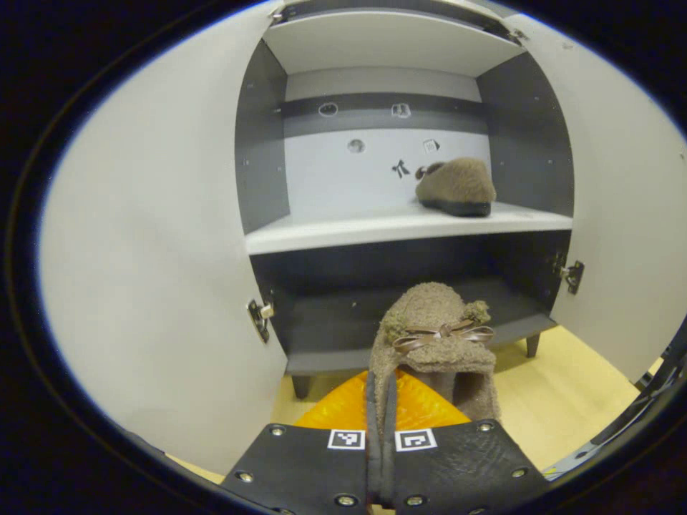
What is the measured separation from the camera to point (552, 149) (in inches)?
9.30

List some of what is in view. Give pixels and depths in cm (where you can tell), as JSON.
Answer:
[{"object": "fuzzy brown slipper", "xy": [436, 336]}, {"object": "shoe cabinet", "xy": [401, 186], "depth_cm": 46.3}]

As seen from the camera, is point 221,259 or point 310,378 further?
point 310,378

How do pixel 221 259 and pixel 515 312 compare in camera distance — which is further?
pixel 515 312

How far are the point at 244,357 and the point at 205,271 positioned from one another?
113 mm

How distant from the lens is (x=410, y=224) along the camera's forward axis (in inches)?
9.15

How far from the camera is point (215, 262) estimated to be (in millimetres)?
193

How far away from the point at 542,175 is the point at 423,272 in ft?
1.212

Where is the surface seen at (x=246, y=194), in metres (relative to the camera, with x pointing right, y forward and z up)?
(-0.135, 0.282, 0.097)

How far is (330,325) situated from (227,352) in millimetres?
233

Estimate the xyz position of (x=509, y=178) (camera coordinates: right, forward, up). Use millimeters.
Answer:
(368, 386, 209)

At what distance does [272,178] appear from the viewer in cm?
39.0

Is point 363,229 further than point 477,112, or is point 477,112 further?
point 477,112

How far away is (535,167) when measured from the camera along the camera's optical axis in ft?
0.976

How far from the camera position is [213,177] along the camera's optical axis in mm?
189

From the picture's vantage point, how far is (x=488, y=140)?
1.303ft

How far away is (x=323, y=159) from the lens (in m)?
0.459

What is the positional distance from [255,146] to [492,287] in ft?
1.880
